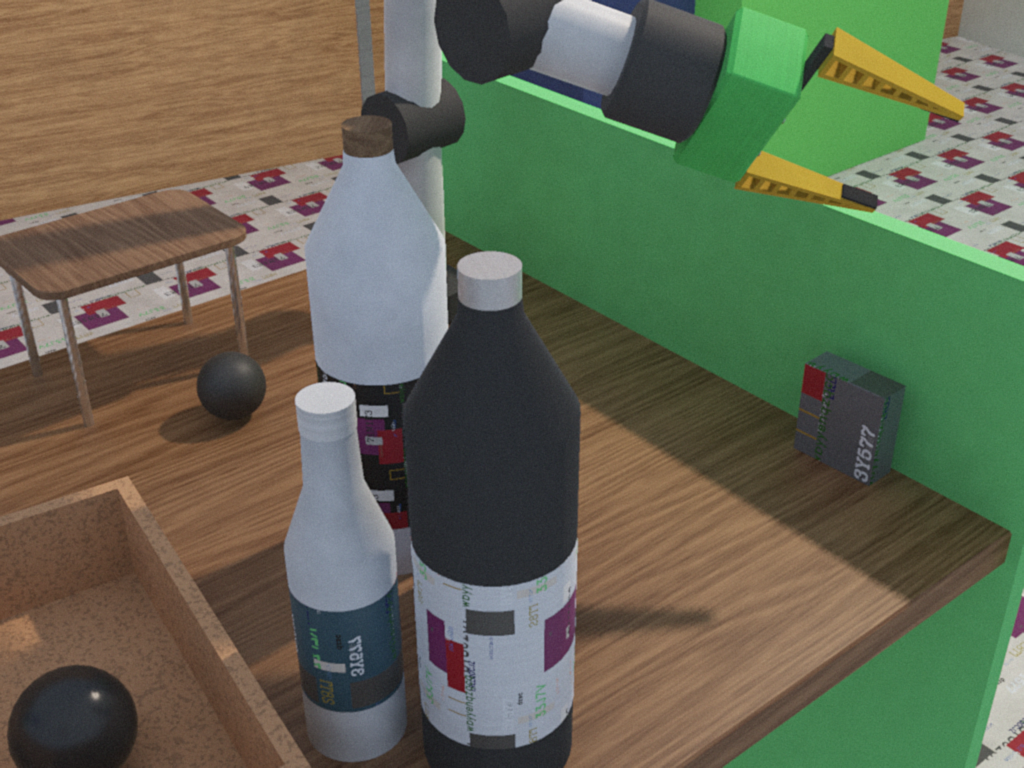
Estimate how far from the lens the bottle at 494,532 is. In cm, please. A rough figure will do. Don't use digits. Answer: Sixty centimetres.
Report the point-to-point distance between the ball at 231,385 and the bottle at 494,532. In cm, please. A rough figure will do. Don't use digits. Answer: Forty-six centimetres.
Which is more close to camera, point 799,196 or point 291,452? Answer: Point 799,196.
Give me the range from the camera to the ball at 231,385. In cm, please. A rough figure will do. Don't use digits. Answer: One hundred centimetres.
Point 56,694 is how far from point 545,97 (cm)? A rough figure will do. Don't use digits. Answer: Seventy-one centimetres.
